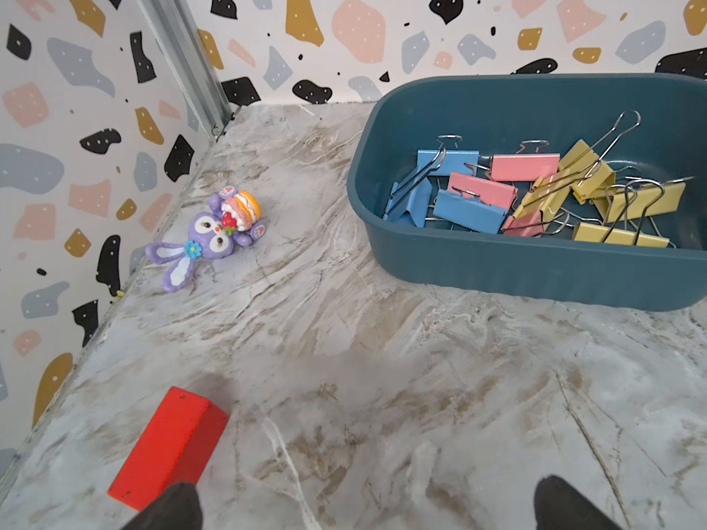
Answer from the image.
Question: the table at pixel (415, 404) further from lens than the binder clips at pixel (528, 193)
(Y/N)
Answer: N

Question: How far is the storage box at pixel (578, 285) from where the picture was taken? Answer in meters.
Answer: 0.218

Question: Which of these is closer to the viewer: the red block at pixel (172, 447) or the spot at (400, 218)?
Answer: red block at pixel (172, 447)

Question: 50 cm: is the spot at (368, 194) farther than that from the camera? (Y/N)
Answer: N

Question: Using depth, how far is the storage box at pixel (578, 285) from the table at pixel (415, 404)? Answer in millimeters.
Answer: 121

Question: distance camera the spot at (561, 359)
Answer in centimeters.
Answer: 21.7

